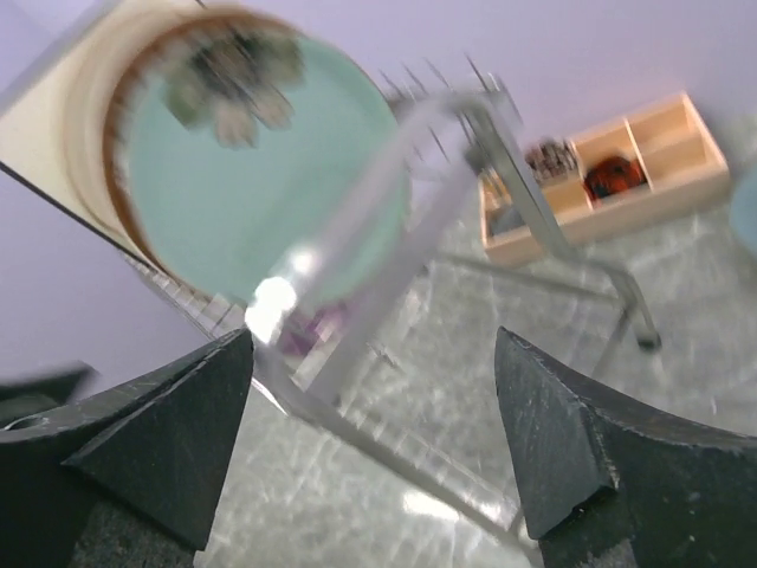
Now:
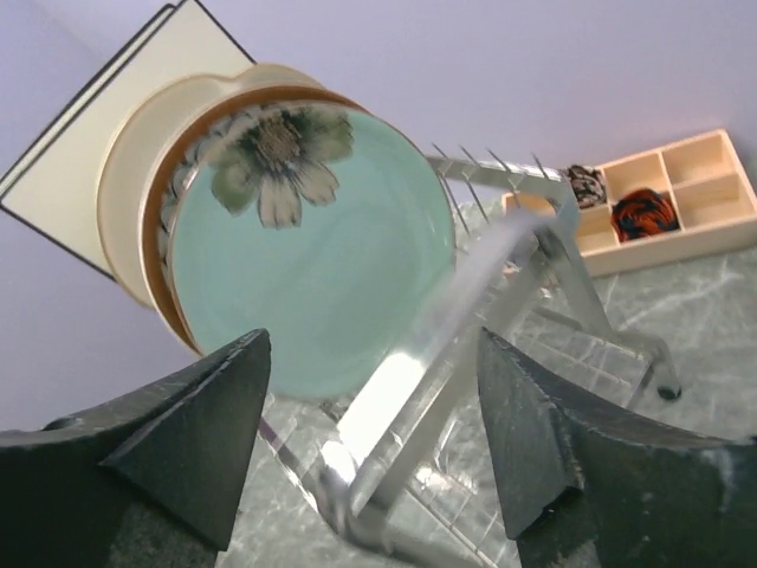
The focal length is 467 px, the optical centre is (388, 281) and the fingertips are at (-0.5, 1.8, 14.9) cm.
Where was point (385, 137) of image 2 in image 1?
[337, 68]
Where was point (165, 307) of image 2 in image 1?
[122, 216]
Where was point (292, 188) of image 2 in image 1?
[248, 112]
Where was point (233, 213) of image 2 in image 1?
[188, 128]
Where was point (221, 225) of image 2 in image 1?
[177, 138]
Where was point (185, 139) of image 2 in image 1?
[139, 59]
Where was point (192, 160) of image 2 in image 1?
[146, 76]
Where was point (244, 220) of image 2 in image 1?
[199, 136]
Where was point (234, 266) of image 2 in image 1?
[191, 181]
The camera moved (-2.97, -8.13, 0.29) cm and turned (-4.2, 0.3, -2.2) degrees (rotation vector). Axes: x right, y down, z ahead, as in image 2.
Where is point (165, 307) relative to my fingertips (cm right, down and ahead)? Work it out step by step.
In image 1: (122, 216)
Lens distortion: small
Corrected for the turn = (122, 216) rotated by (4.2, -0.3, 2.2) degrees = (118, 170)
Shift in y = 170 - 307 = -137 px
Pixels from centre = 170 - 281 = -111 px
Depth = (focal length * move down - pixels from centre * move ahead) / shift = (467 * (-8.13) - (-111) * 0.29) / (-137) = (-3796.71 - (-32.19)) / (-137) = -3764.52 / (-137) = 27.5 cm
Right of the camera = (x - centre x) * depth / focal length = (165 - 388) * 27.5 / 467 = -13.1 cm
Down from the camera = (y - centre y) * depth / focal length = (307 - 281) * 27.5 / 467 = 1.5 cm
From the fingertips = (right, down, depth) - fingertips = (-13.1, 1.5, 27.5) - (-0.5, 1.8, 14.9) = (-12.6, -0.3, 12.6) cm
Would closing now pinch that exact spot? no
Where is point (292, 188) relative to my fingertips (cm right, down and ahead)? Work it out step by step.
In image 1: (248, 112)
Lens distortion: small
Corrected for the turn = (248, 112) rotated by (4.2, -0.3, 2.2) degrees = (248, 66)
Shift in y = 66 - 188 = -122 px
Pixels from centre = 66 - 281 = -215 px
Depth = (focal length * move down - pixels from centre * move ahead) / shift = (467 * (-8.13) - (-215) * 0.29) / (-122) = (-3796.71 - (-62.35)) / (-122) = -3734.36 / (-122) = 30.6 cm
Right of the camera = (x - centre x) * depth / focal length = (292 - 388) * 30.6 / 467 = -6.3 cm
Down from the camera = (y - centre y) * depth / focal length = (188 - 281) * 30.6 / 467 = -6.1 cm
From the fingertips = (right, down, depth) - fingertips = (-6.3, -6.1, 30.6) - (-0.5, 1.8, 14.9) = (-5.8, -7.9, 15.7) cm
Would closing now pinch that exact spot? no
